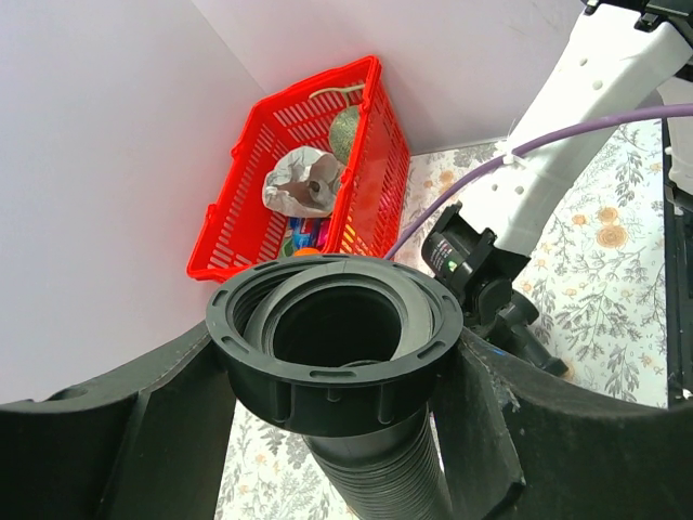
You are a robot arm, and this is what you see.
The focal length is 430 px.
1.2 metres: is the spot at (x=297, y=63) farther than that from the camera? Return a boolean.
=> False
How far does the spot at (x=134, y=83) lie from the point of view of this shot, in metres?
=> 0.725 metres
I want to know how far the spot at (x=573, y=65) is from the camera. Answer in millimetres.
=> 304 millimetres
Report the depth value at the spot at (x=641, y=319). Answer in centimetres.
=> 56.2 centimetres
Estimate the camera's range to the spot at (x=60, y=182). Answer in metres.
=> 0.635 metres
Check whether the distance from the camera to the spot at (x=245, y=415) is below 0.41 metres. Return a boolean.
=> False
